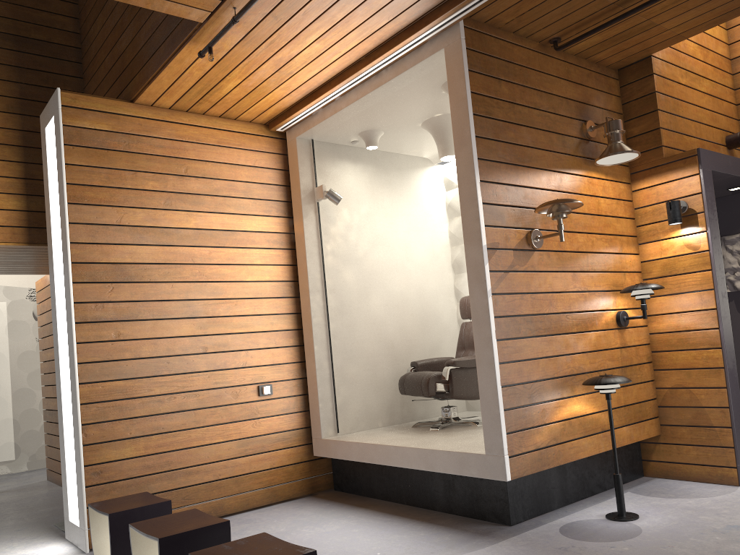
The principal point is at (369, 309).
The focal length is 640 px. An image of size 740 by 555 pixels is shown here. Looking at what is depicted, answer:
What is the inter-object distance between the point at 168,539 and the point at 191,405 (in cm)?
187

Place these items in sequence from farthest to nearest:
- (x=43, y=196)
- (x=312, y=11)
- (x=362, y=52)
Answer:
(x=43, y=196)
(x=362, y=52)
(x=312, y=11)

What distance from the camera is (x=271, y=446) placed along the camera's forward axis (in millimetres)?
5008

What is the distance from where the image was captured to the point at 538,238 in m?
3.96

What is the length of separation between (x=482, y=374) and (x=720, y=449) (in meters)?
1.93

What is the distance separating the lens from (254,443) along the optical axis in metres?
4.92

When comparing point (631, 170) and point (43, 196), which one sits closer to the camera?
point (631, 170)

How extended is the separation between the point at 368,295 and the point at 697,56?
3270 mm

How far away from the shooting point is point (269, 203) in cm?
523

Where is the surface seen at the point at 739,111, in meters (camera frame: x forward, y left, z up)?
(5.49, -3.17, 1.70)

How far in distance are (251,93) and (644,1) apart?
8.68ft

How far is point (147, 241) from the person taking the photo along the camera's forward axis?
4.58 m

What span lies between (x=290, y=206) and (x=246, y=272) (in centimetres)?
72

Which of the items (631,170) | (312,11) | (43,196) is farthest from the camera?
(43,196)

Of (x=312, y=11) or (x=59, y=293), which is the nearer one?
(x=312, y=11)

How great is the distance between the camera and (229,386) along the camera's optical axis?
487 cm

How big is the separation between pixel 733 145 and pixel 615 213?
1516 mm

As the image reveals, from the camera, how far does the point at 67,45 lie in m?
5.54

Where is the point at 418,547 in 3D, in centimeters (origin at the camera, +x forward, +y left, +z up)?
(362, -28, -134)

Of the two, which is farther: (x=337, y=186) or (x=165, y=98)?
(x=337, y=186)

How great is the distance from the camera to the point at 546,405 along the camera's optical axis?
3.91 meters

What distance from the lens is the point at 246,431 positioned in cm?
489

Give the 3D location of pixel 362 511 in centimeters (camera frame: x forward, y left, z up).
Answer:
(455, 5, -143)
